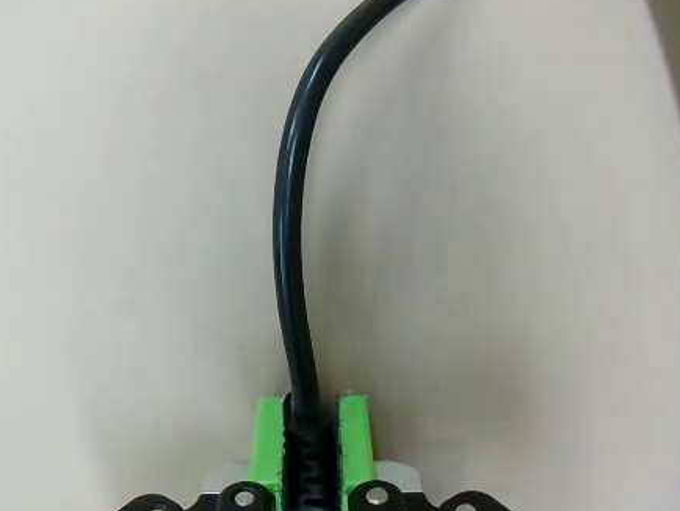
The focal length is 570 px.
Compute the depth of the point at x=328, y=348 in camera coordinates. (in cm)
Roughly 15.7 cm
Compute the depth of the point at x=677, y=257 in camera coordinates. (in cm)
Roughly 15.9 cm
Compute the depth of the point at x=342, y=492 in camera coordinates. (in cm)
Roughly 11.4 cm
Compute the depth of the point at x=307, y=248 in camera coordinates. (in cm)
Roughly 15.5 cm
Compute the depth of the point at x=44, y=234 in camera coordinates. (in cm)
Roughly 15.2 cm
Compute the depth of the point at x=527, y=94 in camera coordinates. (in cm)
Roughly 15.5 cm
